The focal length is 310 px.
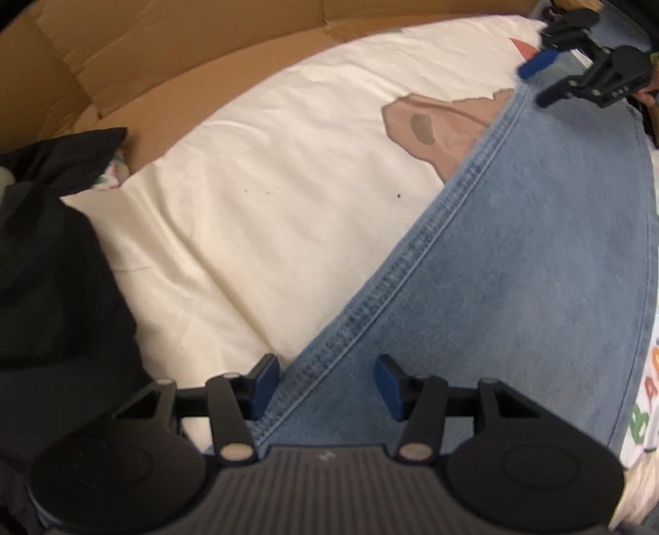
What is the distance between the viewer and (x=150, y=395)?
0.262ft

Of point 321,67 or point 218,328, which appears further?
point 321,67

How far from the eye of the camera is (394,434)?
0.131 m

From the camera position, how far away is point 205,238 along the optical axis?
0.533 ft

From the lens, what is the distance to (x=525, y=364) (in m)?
0.143

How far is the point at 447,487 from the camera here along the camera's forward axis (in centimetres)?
4.6

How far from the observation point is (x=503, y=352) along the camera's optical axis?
5.70 inches

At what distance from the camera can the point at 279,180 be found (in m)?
0.176

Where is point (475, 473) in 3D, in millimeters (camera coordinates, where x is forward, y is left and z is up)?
(47, -29, -38)

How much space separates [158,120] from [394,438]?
1.044 ft

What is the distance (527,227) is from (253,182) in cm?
17.9

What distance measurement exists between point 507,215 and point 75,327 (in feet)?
0.793

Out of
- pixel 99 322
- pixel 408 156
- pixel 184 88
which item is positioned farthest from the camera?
pixel 184 88

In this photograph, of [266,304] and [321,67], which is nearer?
[266,304]

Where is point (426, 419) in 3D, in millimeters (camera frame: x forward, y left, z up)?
(71, -25, -35)

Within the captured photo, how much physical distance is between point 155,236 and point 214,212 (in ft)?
0.127

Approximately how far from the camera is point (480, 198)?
0.168 metres
